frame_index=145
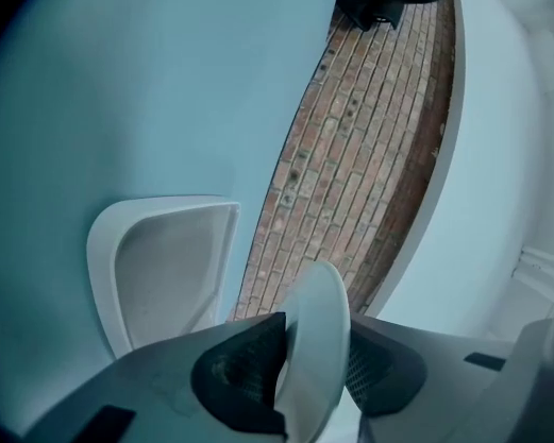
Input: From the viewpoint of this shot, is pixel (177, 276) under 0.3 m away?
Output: yes
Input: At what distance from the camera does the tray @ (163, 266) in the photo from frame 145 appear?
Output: 0.128 m
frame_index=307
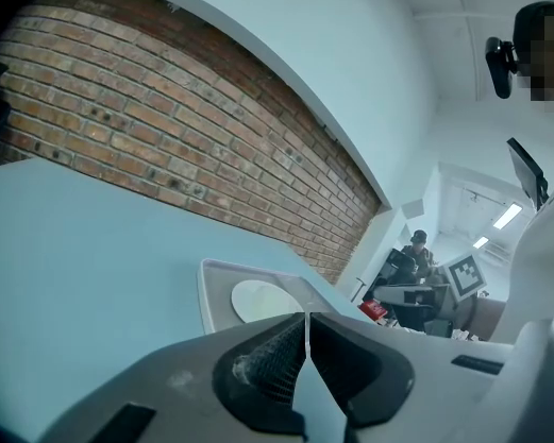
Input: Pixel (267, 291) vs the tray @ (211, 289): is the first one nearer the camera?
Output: no
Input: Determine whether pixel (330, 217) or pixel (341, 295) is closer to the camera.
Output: pixel (341, 295)
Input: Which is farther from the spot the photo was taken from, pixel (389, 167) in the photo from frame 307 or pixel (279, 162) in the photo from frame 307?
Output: pixel (389, 167) in the photo from frame 307
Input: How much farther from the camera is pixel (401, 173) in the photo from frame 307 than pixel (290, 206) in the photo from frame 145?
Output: 0.489 m
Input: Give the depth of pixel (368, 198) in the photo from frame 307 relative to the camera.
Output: 1.242 m
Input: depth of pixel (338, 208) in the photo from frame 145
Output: 0.650 m
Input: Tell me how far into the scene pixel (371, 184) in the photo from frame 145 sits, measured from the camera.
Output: 0.612 m
